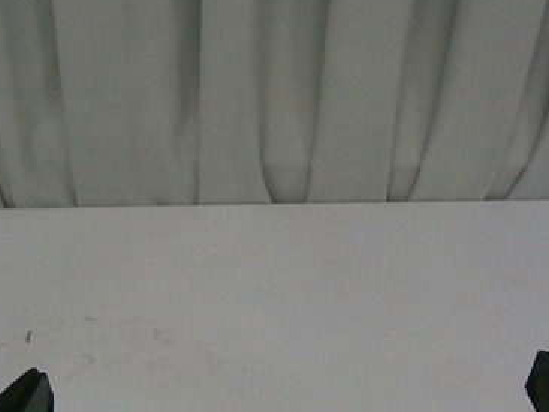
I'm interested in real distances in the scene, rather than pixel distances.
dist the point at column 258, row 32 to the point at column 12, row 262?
~34.1 centimeters

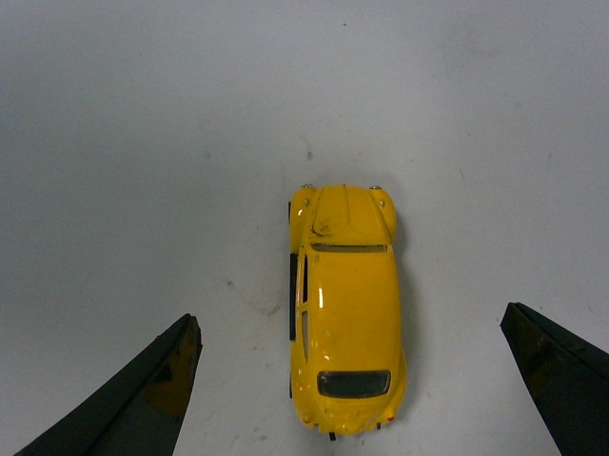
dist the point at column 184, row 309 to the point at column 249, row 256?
~3.8 centimeters

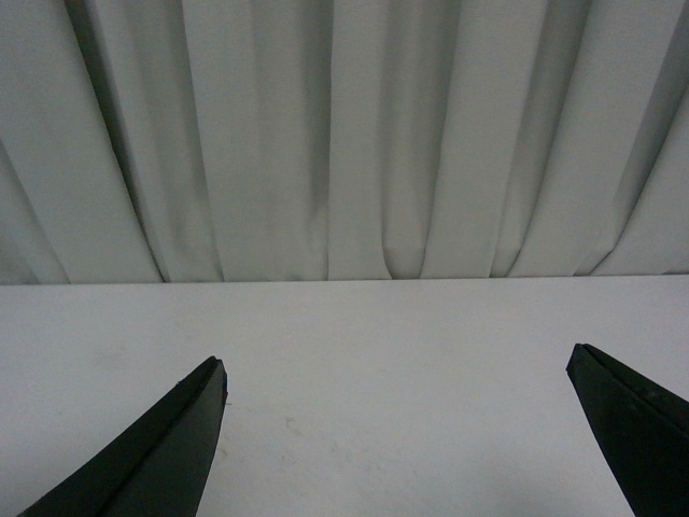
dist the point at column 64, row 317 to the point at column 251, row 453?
~33.9 centimeters

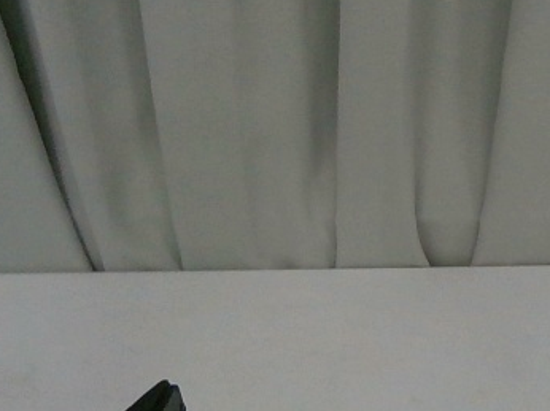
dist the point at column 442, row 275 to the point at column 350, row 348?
~13.5 centimeters

